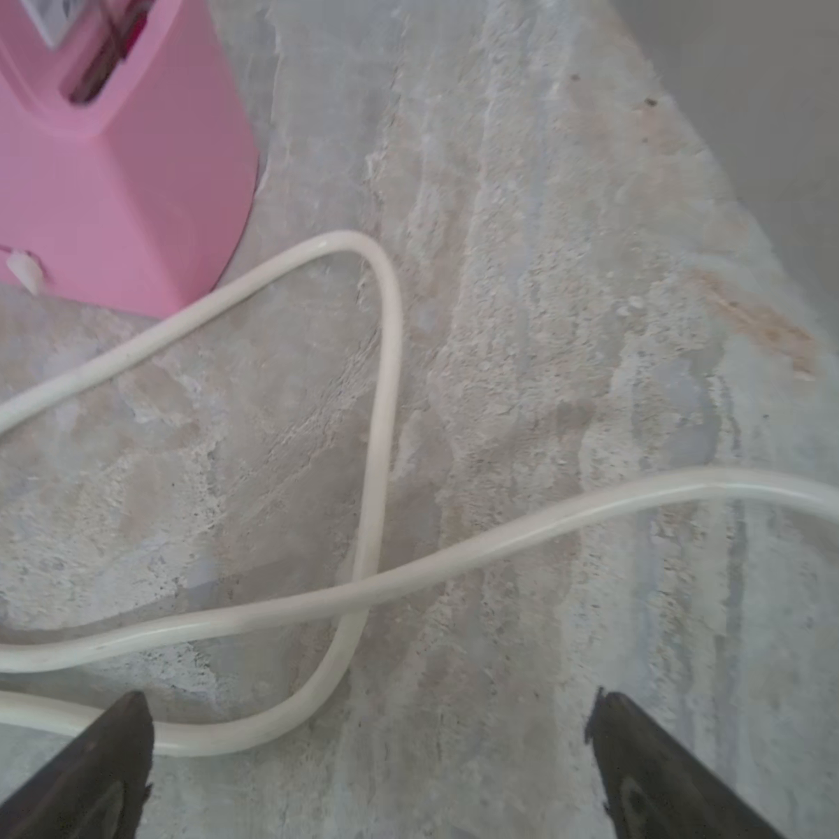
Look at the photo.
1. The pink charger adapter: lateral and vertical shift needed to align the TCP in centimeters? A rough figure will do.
Correction is 9 centimeters to the left and 10 centimeters up.
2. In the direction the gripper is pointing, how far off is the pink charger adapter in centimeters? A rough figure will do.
Approx. 8 centimeters.
